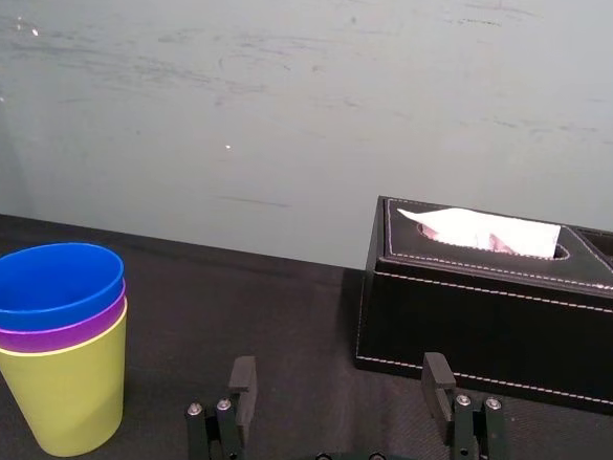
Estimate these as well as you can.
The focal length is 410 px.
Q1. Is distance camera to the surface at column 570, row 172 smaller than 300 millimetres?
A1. no

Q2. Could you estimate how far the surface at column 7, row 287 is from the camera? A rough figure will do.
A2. 208 millimetres

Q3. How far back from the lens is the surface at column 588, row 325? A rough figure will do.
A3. 265 millimetres

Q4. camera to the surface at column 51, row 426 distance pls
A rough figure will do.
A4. 210 millimetres

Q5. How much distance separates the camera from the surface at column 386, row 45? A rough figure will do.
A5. 581 millimetres

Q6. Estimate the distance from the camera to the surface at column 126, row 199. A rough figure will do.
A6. 751 millimetres

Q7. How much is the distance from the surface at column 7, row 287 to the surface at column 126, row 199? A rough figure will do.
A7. 577 millimetres

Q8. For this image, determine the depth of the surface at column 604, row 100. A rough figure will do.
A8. 563 millimetres

